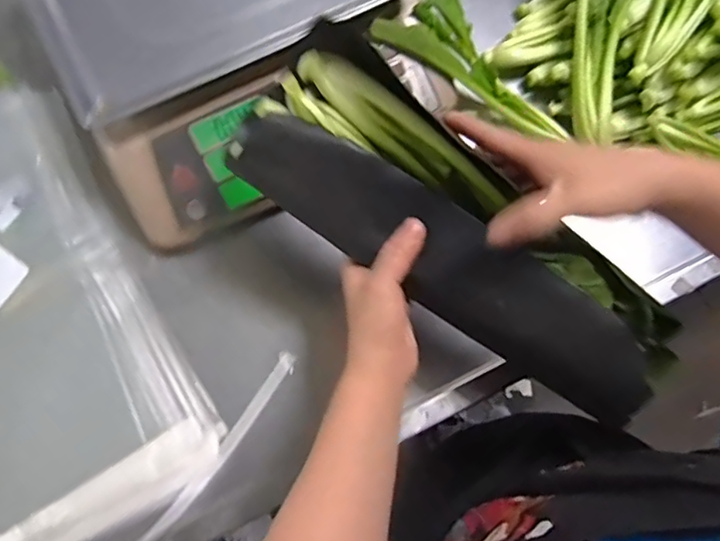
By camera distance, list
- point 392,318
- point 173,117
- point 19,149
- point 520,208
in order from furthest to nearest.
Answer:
point 19,149
point 173,117
point 392,318
point 520,208

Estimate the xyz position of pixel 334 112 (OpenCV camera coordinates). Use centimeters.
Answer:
(-1.8, -11.2, 39.3)

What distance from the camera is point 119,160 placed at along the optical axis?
1.641ft

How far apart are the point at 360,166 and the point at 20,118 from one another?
403mm

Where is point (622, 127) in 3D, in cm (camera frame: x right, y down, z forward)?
(27.4, -15.2, 60.1)

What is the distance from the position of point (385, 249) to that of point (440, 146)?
0.08 metres

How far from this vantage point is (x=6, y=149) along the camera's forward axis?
0.56 meters

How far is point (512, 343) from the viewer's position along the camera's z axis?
1.363ft

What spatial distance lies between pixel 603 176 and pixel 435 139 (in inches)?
4.35

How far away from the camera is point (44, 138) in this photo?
1.835 feet

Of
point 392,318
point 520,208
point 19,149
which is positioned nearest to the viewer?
point 520,208

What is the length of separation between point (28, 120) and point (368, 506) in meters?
0.51

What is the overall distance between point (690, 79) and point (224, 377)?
0.54 meters

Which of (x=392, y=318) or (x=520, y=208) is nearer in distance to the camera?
(x=520, y=208)

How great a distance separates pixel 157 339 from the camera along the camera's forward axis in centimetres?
53.2

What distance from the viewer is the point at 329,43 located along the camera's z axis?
0.38m

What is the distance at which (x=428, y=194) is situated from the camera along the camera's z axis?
39.3 centimetres

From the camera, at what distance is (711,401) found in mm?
1316

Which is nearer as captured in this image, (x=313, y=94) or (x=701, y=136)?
(x=313, y=94)

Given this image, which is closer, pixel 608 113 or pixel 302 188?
pixel 302 188

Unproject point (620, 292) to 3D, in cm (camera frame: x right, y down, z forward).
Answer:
(17.6, 1.3, 39.5)

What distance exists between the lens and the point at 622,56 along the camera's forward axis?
579 millimetres

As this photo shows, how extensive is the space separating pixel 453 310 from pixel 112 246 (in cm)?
33.6
